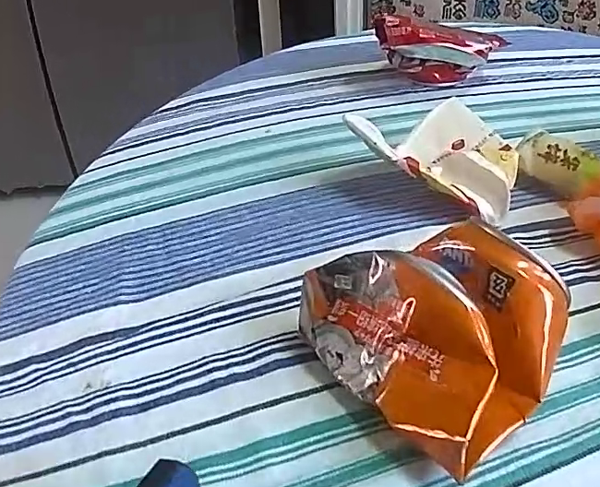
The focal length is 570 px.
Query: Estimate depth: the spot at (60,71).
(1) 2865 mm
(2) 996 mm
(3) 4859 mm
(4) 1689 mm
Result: 2
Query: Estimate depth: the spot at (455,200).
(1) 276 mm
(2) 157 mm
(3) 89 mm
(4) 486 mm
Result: 1
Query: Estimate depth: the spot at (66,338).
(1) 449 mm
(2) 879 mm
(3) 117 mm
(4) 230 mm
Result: 4
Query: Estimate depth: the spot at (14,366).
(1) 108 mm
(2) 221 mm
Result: 2
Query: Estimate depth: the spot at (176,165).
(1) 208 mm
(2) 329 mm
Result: 2
